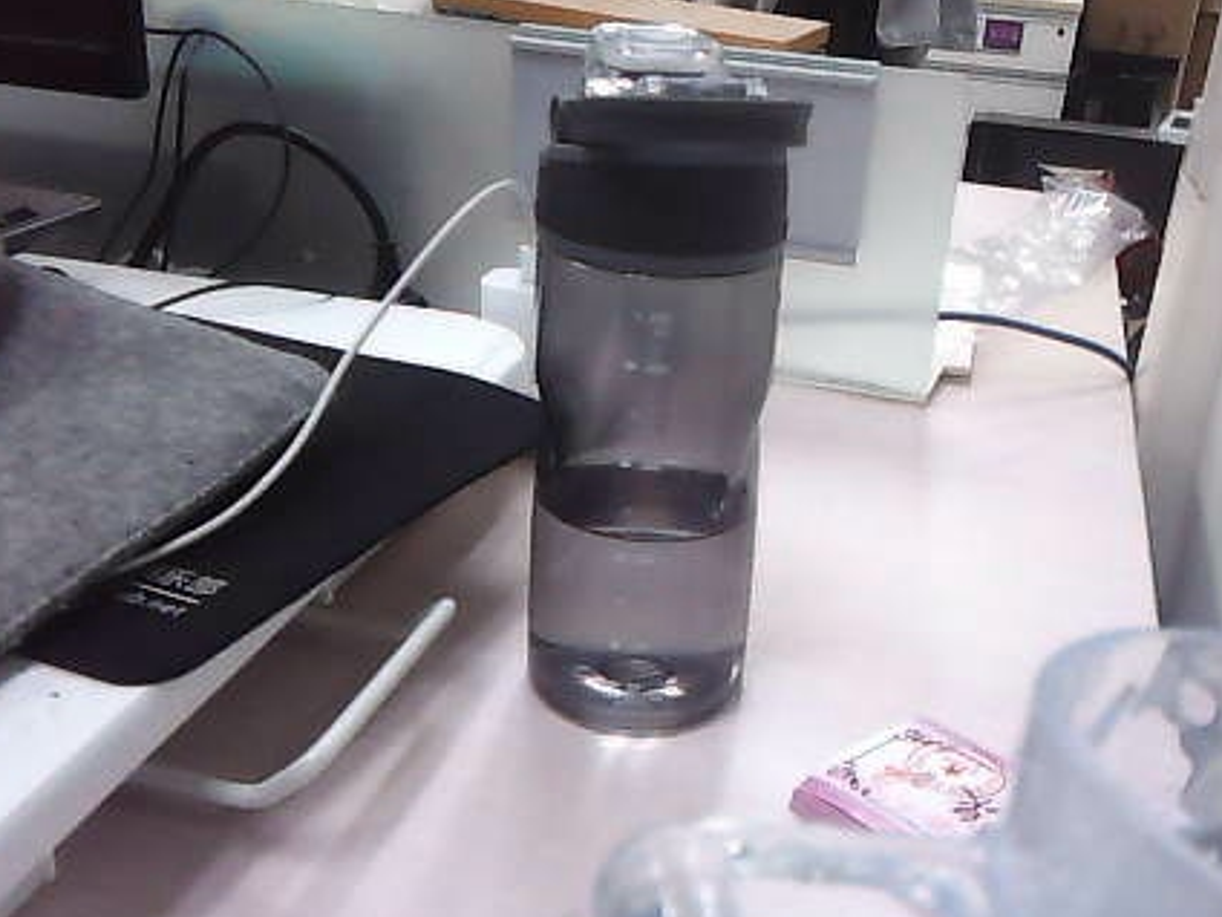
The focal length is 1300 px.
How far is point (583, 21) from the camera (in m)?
0.87
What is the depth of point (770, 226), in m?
0.35
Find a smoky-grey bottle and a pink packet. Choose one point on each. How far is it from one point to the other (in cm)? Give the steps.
Smoky-grey bottle: pixel (652, 416), depth ≈ 36.2 cm
Pink packet: pixel (906, 774), depth ≈ 38.0 cm
Offset across the image ≈ 12.6 cm
Depth offset = 38.0 − 36.2 = 1.8 cm
Distance = √(offset across the image² + depth offset²) = √(12.6² + 1.8²) = 12.7 cm
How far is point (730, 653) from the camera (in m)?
0.41
